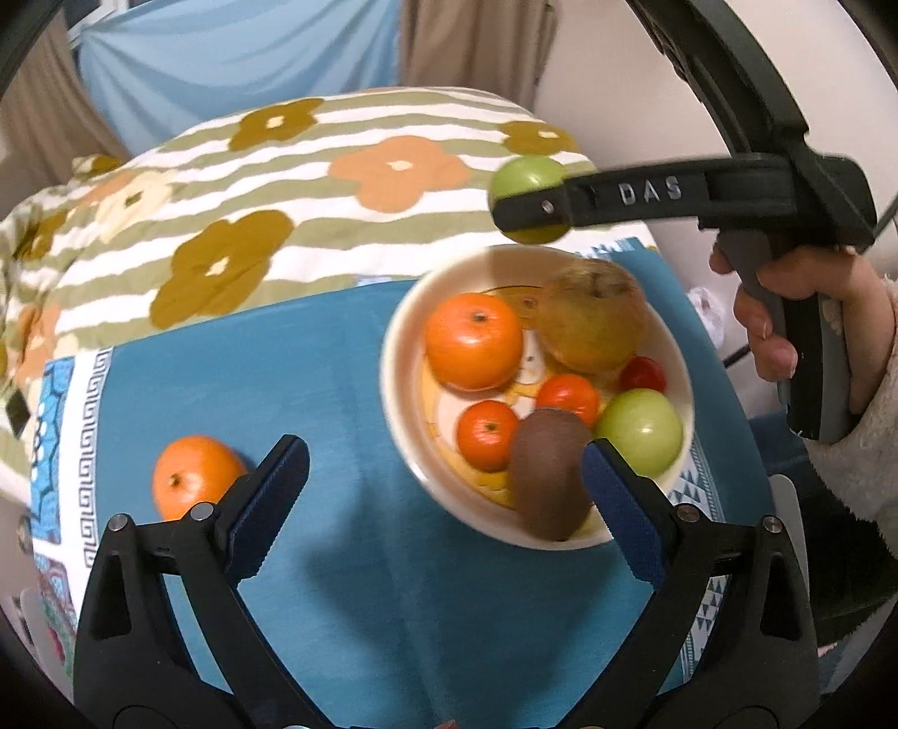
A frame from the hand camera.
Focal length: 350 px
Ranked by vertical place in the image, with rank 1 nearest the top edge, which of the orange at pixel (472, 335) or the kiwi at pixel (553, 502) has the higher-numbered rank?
the kiwi
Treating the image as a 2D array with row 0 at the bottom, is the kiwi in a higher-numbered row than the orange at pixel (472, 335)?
no
